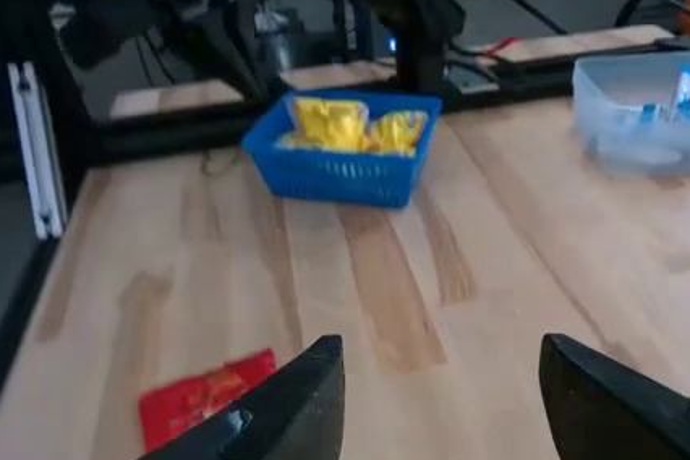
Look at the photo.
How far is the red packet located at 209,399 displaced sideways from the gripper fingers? left 12.7 centimeters
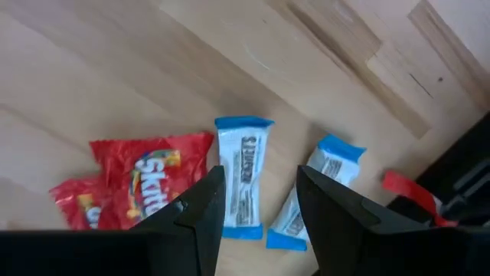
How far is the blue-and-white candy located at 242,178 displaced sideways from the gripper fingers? left 1.2 centimeters
